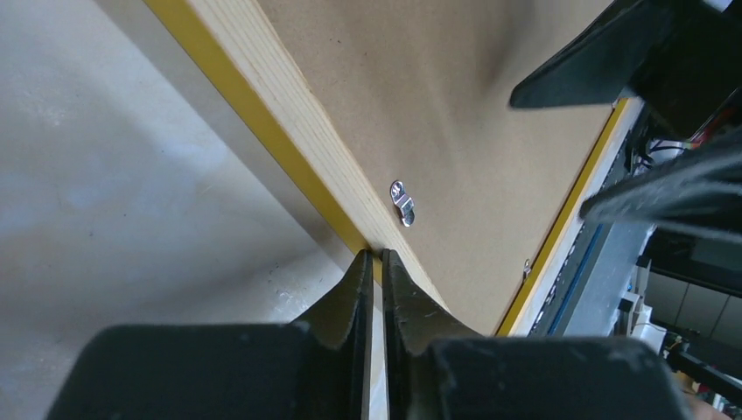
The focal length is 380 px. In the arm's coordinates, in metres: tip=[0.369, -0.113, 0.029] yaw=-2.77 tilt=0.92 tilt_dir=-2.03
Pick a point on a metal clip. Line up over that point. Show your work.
Metal clip: pixel (402, 200)
Going straight down, the gripper lands at: (350, 247)
Gap right in the image ≈ 0.028 m
Gap up in the image ≈ 0.016 m
Image right, in the arm's axes = (cos(yaw), sin(yaw)) = (cos(-2.77), sin(-2.77)) = (-0.932, -0.363)
Image up, in the arm's axes = (-sin(yaw), cos(yaw)) = (0.363, -0.932)
Move = gap right × image right + gap up × image up = 0.028 × (-0.932, -0.363) + 0.016 × (0.363, -0.932) = (-0.020, -0.025) m
Target = tip + move = (0.369, -0.113) + (-0.020, -0.025) = (0.349, -0.138) m
Length of the move = √((-0.020)² + (-0.025)²) = 0.032 m
Lined up to begin with (within 0.02 m)? 0.032 ≥ 0.02, so no
